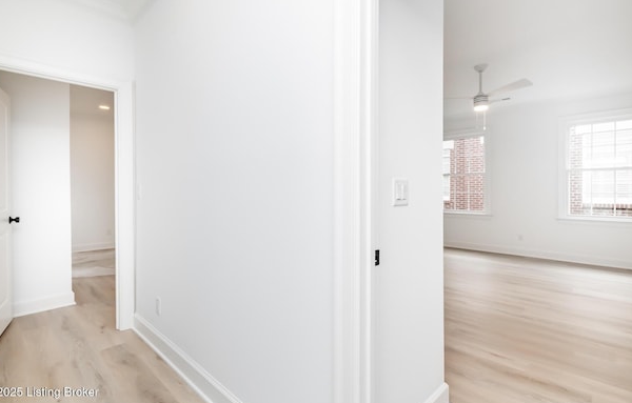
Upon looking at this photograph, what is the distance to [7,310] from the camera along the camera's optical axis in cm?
291

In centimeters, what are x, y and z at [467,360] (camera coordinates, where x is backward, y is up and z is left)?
(-229, -111, -106)

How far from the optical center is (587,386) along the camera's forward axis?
198 centimetres

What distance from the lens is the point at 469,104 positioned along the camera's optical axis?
5778 millimetres

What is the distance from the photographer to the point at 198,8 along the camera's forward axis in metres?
1.98

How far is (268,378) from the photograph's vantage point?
4.99 feet

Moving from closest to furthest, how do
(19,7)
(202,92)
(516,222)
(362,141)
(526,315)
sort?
(362,141) < (202,92) < (19,7) < (526,315) < (516,222)

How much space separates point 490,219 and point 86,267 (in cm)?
705

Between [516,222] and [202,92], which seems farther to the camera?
[516,222]

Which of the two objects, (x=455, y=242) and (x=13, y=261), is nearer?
(x=13, y=261)

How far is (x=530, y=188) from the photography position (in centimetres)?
588

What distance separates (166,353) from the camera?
2338 millimetres

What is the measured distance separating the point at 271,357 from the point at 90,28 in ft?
9.54

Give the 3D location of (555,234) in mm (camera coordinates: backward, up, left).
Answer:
(-5654, -566, -4171)

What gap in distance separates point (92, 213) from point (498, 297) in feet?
23.2

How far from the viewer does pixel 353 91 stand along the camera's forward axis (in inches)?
44.8

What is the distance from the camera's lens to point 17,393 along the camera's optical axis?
1.98m

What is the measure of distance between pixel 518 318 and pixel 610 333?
0.66m

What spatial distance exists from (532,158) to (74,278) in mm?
7454

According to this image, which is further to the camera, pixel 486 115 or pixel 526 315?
pixel 486 115

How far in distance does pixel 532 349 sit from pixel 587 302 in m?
1.67

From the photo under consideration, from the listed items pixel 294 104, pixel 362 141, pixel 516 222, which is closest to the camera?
pixel 362 141

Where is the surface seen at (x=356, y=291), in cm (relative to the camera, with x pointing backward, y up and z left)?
(-116, -32, -14)
